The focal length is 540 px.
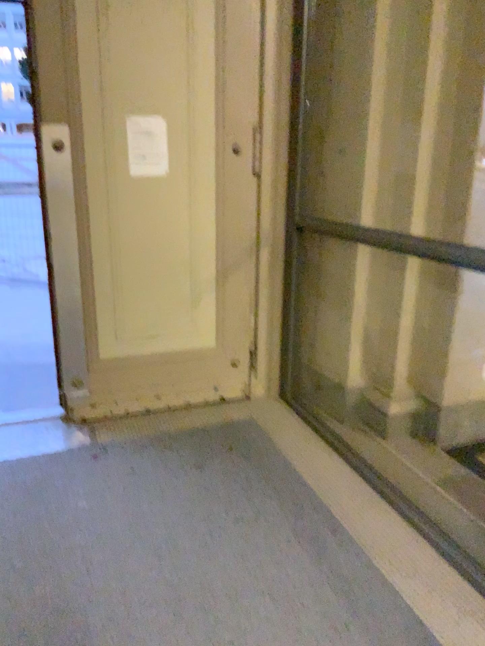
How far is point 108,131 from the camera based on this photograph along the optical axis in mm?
2732

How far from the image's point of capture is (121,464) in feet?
9.02

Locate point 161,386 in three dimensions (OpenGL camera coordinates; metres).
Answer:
(-0.47, -0.41, -3.16)

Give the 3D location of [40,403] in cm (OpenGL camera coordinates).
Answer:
(-127, -56, -340)

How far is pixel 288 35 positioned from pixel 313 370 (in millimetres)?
1906

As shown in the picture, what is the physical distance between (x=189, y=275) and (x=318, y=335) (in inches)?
33.9

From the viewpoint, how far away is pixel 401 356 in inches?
115

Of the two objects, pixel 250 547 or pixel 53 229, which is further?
pixel 53 229

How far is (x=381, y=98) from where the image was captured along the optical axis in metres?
2.67

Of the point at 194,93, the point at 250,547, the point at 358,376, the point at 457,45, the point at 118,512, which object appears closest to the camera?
the point at 250,547

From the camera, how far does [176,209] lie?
116 inches

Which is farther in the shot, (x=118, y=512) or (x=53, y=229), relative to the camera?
(x=53, y=229)

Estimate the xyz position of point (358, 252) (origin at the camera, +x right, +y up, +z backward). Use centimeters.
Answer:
(65, 35, -295)

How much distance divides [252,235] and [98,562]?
1.90 metres

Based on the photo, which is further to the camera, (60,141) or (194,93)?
(194,93)

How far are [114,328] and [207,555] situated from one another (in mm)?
1379

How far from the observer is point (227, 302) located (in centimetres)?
317

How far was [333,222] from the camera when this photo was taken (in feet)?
10.1

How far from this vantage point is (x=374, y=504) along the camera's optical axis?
2.44 m

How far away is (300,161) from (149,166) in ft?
2.82

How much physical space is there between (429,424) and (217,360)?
1.25m

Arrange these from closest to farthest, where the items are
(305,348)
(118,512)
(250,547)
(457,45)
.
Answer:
(250,547), (118,512), (457,45), (305,348)

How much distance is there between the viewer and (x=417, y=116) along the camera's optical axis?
8.68ft
